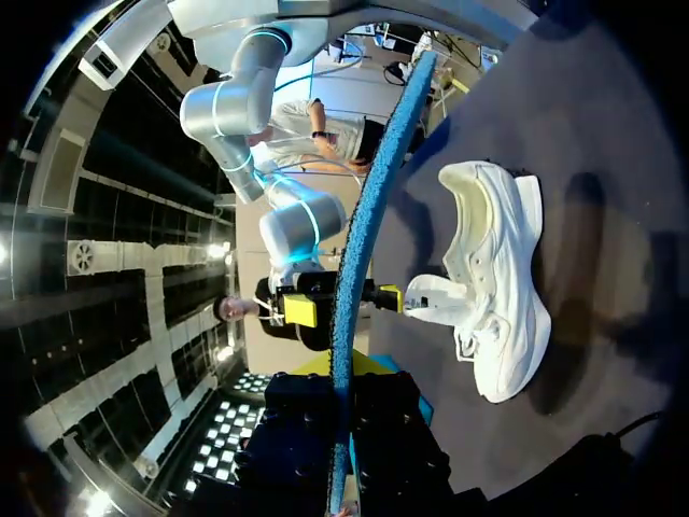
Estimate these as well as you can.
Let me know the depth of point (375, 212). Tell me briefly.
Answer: 6.6 cm.
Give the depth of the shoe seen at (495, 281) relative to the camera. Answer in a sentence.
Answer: Its depth is about 18.0 cm.
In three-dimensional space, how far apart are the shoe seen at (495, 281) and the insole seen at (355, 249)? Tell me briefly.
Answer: 18.0 cm or so.
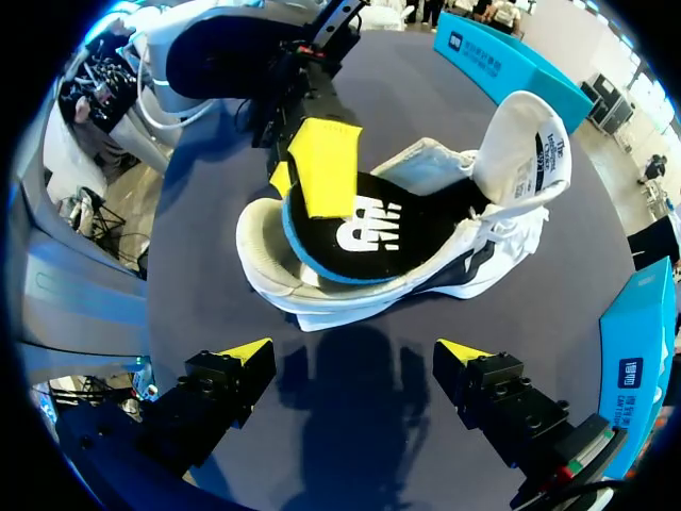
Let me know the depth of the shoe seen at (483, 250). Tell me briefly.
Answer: 14.6 cm.
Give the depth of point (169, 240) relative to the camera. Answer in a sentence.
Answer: Its depth is about 22.0 cm.
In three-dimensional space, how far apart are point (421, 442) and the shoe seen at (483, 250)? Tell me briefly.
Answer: 18.8 cm or so.
